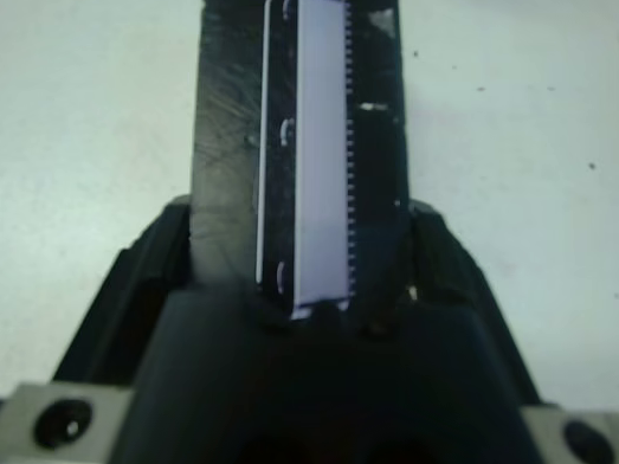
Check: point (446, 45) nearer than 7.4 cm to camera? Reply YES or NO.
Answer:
NO.
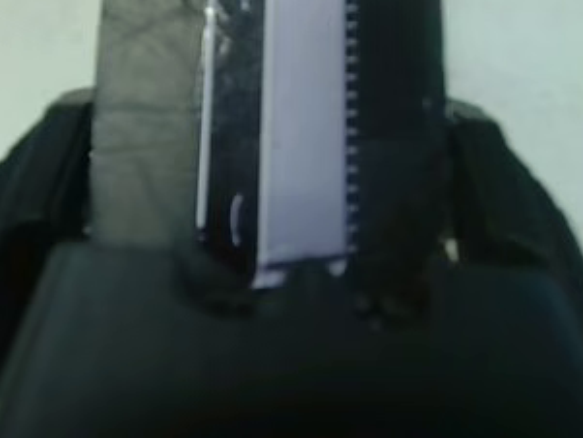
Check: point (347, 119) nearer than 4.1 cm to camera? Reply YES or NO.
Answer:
NO.
